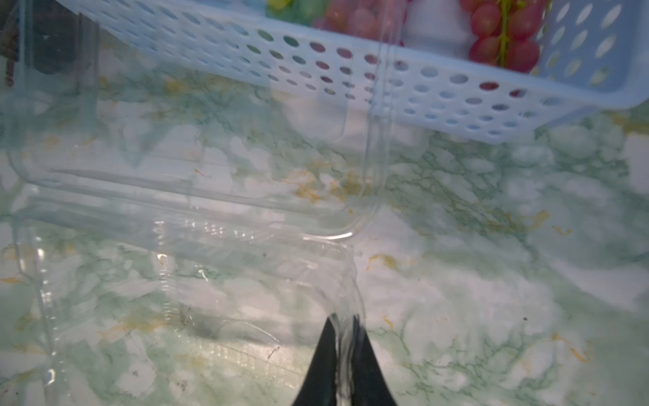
Query: What's the depth to the spot at column 399, row 224? Roughly is fine.
Result: 0.18 m
Query: What's the depth to the spot at column 226, row 241? Roughly is fine.
Result: 0.18 m
Query: What's the depth to the spot at column 213, row 293? Roughly is fine.
Result: 0.18 m
